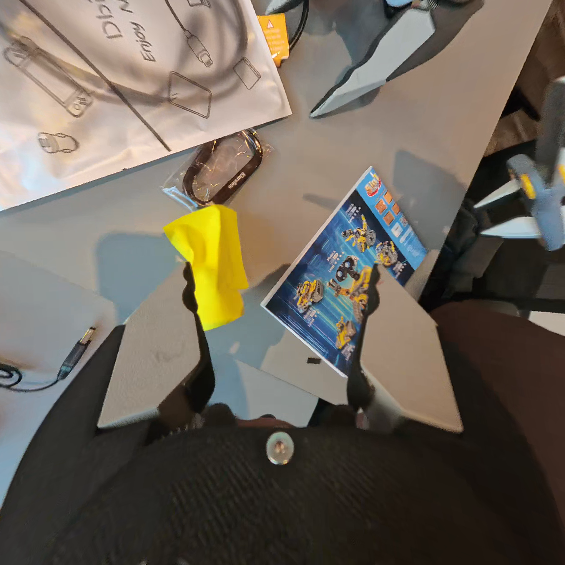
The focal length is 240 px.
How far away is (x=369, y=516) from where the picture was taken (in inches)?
1.62

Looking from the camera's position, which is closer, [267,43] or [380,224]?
[267,43]

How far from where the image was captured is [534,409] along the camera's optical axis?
218 mm

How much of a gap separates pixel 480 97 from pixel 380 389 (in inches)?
18.46

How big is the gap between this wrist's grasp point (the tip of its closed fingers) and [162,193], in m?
0.099

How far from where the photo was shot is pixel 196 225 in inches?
5.78

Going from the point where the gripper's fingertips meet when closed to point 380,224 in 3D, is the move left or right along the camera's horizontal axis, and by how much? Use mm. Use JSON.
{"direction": "right", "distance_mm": 107}

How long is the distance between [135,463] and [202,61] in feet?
0.710

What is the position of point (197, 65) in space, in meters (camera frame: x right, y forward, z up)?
(-0.057, 0.159, 0.146)

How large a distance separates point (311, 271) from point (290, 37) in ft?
0.667

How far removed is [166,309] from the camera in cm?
9.3

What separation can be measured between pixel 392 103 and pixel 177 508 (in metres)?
0.353

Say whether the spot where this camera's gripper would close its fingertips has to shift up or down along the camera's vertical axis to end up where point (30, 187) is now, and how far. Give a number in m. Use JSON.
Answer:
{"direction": "up", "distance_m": 0.038}

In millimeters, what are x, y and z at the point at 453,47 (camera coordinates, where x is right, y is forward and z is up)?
(218, 301, 299)

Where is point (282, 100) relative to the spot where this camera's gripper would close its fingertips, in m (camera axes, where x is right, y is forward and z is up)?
(0.000, 0.046, 0.137)

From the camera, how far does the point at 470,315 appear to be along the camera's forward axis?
34.7 cm

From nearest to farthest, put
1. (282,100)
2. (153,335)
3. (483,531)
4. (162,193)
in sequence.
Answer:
(483,531), (153,335), (162,193), (282,100)

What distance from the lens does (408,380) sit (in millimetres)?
68

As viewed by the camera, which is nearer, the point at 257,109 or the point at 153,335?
the point at 153,335

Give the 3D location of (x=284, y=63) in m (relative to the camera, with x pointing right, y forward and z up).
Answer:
(0.001, 0.204, 0.189)

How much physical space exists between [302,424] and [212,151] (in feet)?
1.133

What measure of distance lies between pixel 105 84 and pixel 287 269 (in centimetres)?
16.8

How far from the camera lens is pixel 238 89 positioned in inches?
7.02

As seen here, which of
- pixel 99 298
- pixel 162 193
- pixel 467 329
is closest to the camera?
pixel 162 193

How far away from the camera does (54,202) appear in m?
0.144

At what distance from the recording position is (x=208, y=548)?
0.038m

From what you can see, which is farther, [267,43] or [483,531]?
[267,43]
